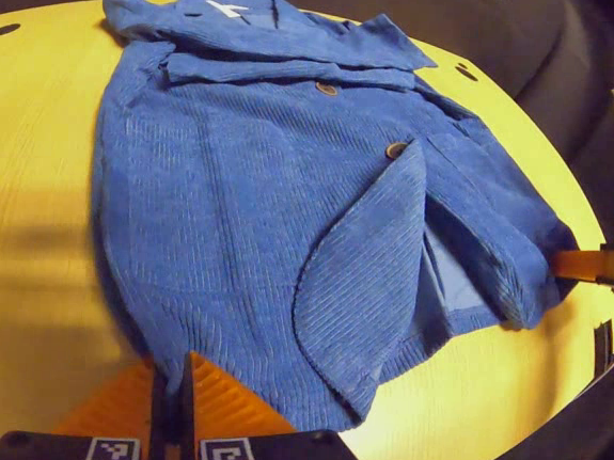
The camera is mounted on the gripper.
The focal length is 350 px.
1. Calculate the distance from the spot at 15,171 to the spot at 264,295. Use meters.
roughly 0.192 meters
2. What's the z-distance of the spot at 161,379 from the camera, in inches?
Looks like 4.4 inches.
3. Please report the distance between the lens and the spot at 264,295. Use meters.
It's 0.164 meters away.
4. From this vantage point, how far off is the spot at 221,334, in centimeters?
Depth: 14.3 centimeters.
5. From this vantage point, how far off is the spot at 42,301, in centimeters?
I'd say 13.0 centimeters.
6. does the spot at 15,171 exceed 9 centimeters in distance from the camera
yes
